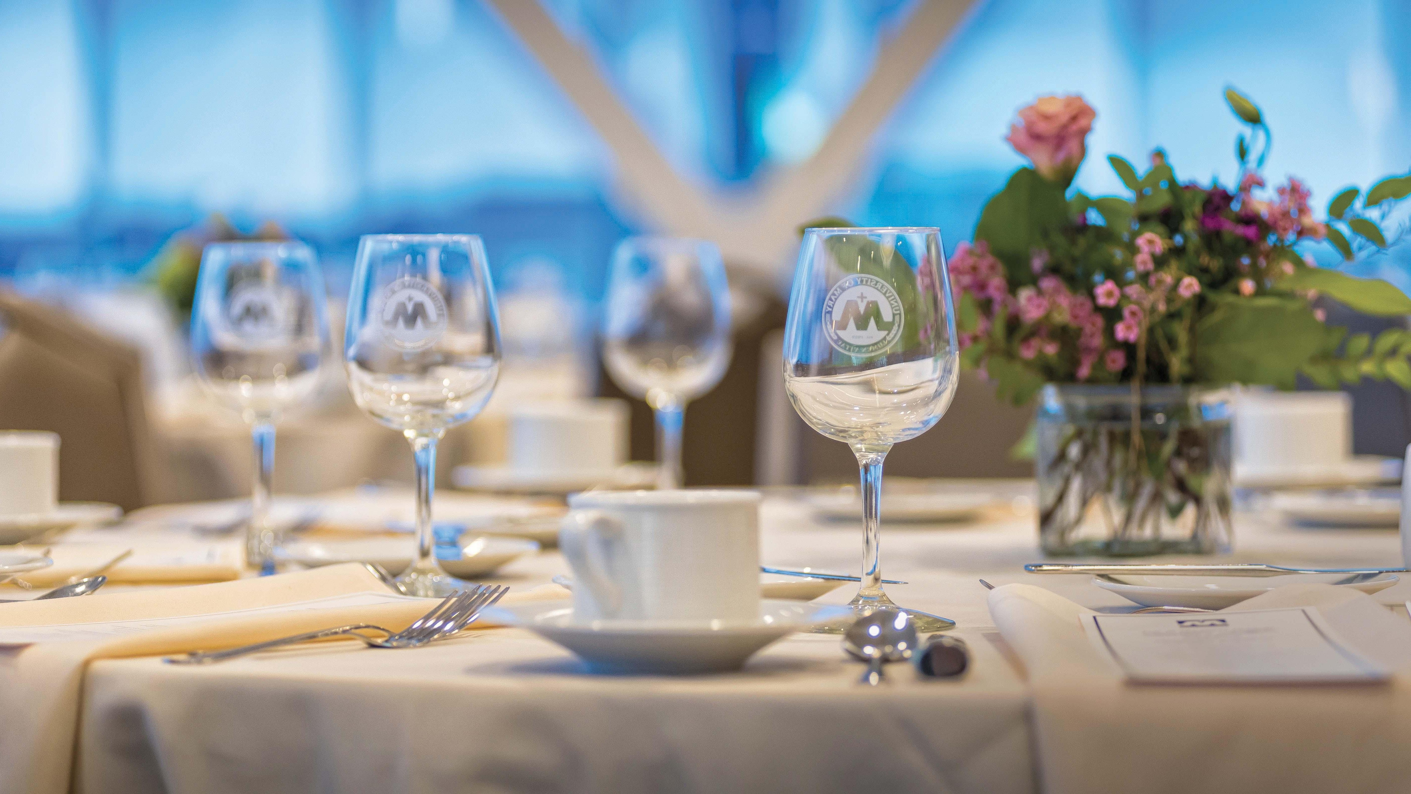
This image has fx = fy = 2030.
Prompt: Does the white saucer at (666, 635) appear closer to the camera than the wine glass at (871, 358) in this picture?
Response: yes

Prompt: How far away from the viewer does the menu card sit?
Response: About 883 mm from the camera.

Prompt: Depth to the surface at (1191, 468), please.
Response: It's roughly 1353 mm from the lens.

